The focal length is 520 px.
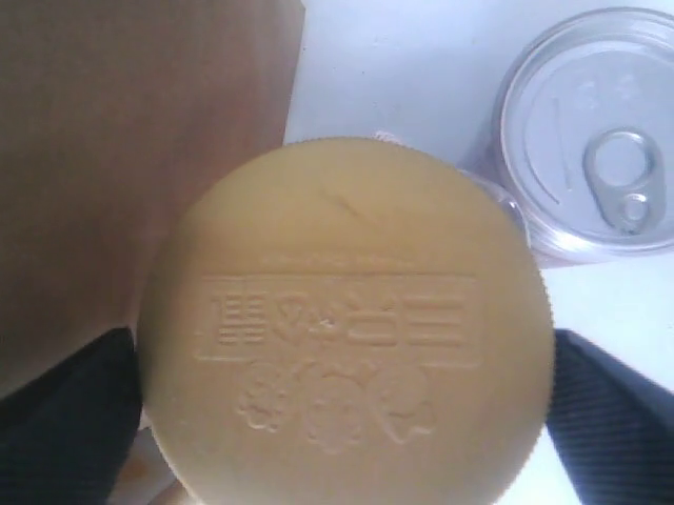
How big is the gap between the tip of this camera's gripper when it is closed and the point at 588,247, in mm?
83

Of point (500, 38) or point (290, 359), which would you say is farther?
point (500, 38)

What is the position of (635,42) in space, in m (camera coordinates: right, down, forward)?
(0.090, -0.056, 0.157)

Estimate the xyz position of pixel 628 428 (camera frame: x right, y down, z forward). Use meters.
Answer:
(0.049, 0.034, 0.088)

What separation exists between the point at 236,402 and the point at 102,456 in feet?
0.094

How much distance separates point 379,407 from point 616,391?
41 millimetres

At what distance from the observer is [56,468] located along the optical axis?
3.43 inches

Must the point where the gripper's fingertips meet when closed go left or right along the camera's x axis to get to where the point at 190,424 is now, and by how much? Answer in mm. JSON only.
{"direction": "left", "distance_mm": 30}

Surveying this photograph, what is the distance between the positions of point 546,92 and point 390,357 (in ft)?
0.331

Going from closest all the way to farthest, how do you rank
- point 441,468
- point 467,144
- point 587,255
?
point 441,468 < point 587,255 < point 467,144

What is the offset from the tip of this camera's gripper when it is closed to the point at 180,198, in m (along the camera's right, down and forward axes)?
(-0.051, -0.042, 0.046)

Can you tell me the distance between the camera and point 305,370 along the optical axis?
9.9 cm

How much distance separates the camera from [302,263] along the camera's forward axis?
10.1cm

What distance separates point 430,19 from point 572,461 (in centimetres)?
24.8

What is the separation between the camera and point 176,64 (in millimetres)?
146

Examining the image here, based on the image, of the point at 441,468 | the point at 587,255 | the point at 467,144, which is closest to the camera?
the point at 441,468

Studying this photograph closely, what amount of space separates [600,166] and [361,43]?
0.177 metres

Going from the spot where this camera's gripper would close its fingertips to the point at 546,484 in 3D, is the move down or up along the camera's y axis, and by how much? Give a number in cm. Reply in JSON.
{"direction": "down", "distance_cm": 8.9}

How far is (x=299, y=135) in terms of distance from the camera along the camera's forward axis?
0.290 m

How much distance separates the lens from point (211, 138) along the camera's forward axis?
7.14 inches

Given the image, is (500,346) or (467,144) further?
(467,144)

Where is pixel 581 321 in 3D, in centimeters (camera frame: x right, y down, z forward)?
(12.2, 4.6, 25.9)

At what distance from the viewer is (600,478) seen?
0.317 ft

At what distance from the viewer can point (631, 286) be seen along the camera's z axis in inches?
10.22

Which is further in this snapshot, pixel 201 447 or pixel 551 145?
pixel 551 145

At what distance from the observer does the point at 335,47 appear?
11.68 inches
